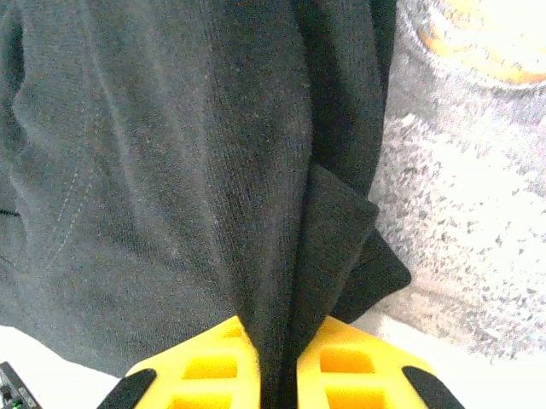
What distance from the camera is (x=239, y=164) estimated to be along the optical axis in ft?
0.235

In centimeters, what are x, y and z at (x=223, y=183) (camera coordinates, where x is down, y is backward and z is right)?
(-0.5, -7.3, -1.1)

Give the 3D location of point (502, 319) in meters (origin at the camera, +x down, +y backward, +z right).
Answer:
(0.028, -0.081, 0.056)

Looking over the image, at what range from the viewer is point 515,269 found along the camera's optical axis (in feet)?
0.252

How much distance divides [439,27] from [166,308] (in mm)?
132

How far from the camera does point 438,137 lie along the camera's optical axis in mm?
81

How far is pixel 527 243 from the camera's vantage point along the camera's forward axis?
0.244ft

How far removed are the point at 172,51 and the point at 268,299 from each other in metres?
0.065

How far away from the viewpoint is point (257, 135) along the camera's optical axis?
72 millimetres

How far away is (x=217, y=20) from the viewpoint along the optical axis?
71mm

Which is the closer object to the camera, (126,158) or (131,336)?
(126,158)

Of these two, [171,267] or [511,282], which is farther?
[171,267]

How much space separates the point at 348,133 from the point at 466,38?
3.3 cm

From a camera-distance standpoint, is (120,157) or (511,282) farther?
(120,157)

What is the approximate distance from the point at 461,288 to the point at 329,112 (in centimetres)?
5.7

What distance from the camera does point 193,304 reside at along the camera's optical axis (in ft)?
0.415

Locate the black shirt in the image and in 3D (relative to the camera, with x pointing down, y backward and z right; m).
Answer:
[171,170], at (-0.011, -0.112, -0.034)

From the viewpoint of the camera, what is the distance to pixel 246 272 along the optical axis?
0.075m
